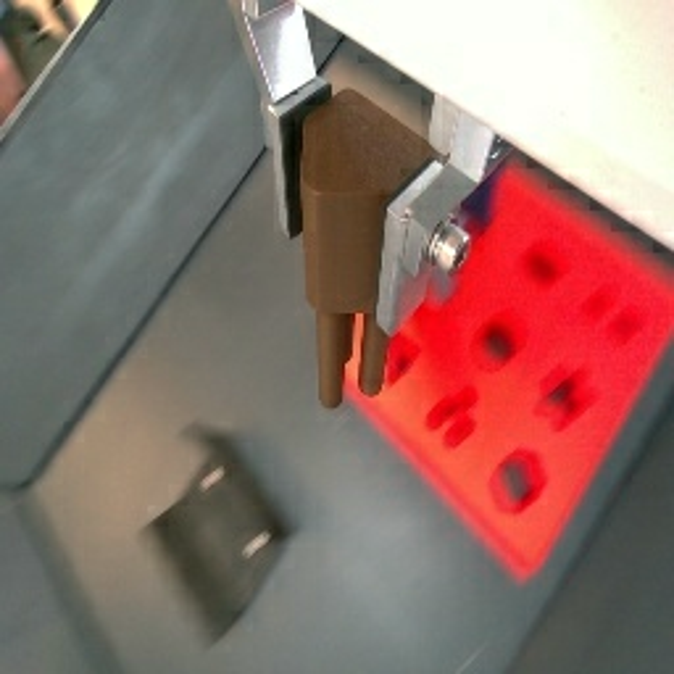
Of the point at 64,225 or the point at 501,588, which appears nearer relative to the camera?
the point at 501,588

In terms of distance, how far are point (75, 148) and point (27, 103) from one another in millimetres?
53

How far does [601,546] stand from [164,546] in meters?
0.422

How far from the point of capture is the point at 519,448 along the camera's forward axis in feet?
1.177

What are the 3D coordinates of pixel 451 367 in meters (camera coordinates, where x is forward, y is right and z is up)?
(0.386, 0.115, -0.022)

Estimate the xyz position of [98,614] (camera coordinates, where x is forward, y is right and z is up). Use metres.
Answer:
(0.468, -0.265, -0.240)

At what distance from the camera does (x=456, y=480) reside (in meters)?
0.364

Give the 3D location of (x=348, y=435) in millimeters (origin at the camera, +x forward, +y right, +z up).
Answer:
(445, 21, -80)

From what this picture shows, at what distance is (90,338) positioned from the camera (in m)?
0.513

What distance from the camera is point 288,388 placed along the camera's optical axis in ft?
1.550

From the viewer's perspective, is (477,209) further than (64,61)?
No

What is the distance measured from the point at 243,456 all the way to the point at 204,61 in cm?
36.5

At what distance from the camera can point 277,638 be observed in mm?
418

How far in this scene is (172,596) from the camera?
453 mm

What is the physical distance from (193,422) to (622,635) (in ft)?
1.438

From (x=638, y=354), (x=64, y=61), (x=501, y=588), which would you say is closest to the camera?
(x=638, y=354)

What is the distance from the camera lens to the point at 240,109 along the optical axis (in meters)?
0.530

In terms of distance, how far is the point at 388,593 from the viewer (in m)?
0.404

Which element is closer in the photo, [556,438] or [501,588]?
[556,438]

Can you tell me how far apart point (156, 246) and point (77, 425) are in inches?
7.96

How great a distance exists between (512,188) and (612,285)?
114mm

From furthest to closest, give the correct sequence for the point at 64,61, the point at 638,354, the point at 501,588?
1. the point at 64,61
2. the point at 501,588
3. the point at 638,354

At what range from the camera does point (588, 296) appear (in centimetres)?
37.2
